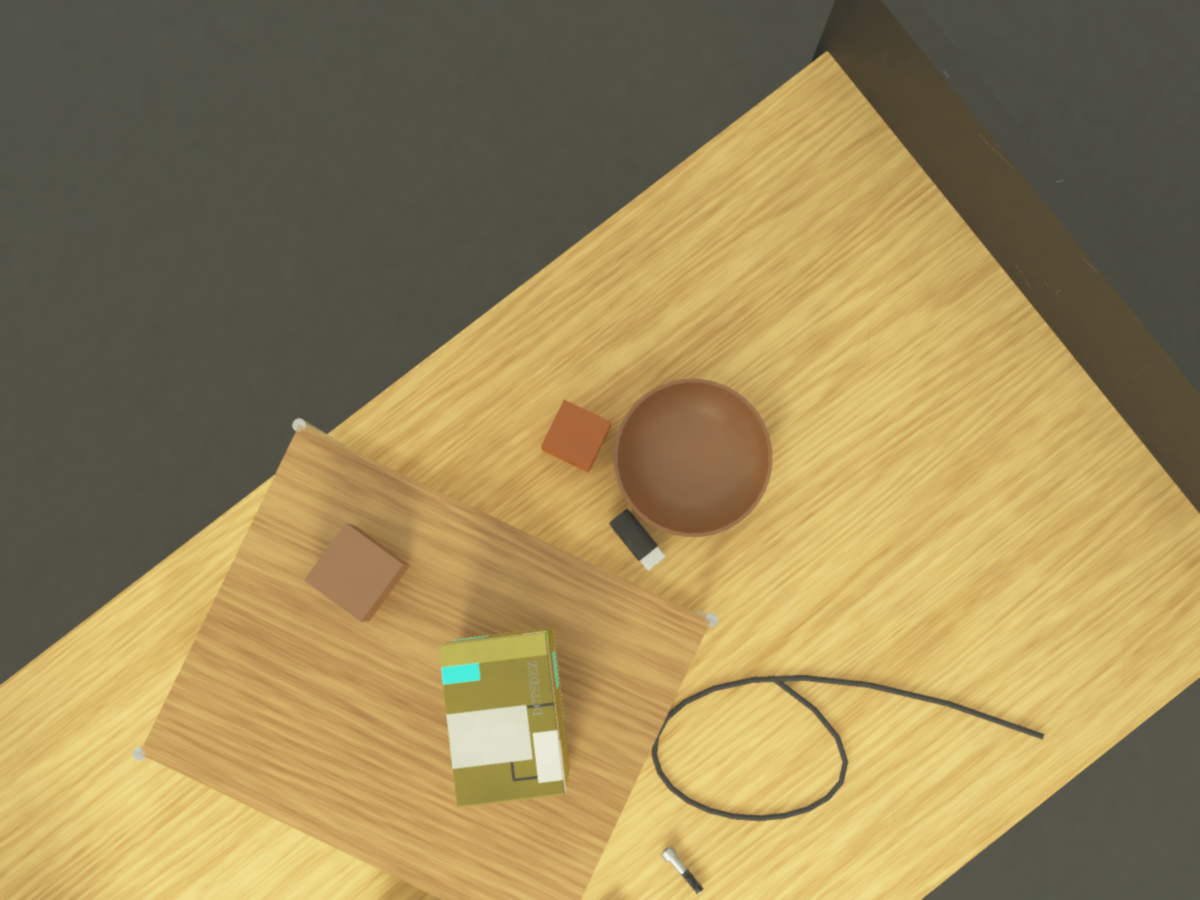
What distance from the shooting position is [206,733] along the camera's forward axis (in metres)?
1.232

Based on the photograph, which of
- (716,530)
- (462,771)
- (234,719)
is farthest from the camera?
(716,530)

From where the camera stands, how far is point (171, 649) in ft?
4.690

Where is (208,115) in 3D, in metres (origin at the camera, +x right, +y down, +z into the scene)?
(-0.455, -0.388, 2.134)

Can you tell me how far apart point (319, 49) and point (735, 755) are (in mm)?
1093

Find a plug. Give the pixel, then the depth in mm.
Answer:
(636,539), 1418 mm

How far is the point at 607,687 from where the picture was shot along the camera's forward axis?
1234 millimetres

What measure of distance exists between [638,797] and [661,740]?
0.047 meters

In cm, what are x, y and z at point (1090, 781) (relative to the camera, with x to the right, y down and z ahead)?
(55.3, 37.4, 207.1)

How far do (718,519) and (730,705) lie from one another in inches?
5.71

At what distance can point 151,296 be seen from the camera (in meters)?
2.117

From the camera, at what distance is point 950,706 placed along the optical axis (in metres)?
1.421

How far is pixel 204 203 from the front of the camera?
2125mm

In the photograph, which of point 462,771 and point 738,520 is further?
point 738,520

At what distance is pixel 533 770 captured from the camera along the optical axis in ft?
3.498

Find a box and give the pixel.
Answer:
(505,717)

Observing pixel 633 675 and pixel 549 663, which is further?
pixel 633 675

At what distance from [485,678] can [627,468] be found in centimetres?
38.2

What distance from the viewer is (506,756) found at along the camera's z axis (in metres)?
1.067
